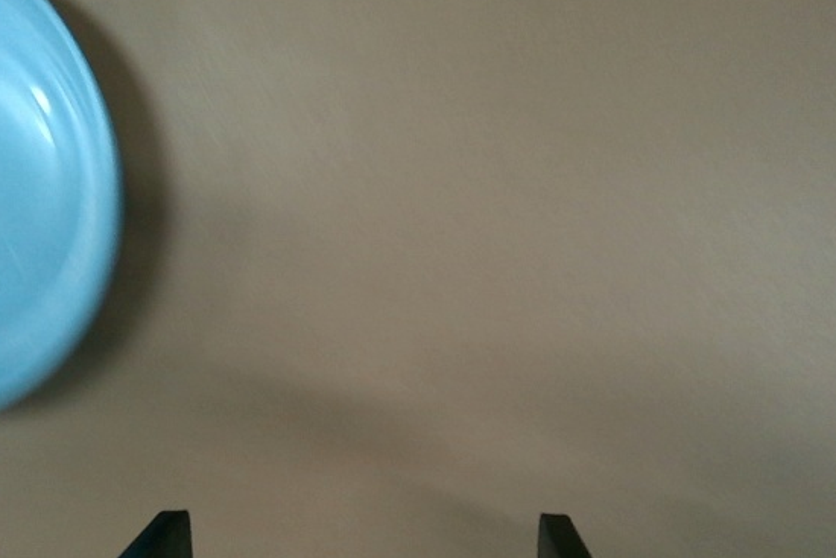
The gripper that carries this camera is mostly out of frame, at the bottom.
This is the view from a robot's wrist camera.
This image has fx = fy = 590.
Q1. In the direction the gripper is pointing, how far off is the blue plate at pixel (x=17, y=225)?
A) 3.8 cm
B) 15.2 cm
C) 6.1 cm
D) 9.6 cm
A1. D

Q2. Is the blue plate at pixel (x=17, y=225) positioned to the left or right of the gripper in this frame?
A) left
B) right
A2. A

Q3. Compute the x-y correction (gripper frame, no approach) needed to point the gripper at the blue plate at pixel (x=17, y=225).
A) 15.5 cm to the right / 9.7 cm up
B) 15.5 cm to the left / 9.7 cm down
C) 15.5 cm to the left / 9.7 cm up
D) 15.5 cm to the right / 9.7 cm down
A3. C

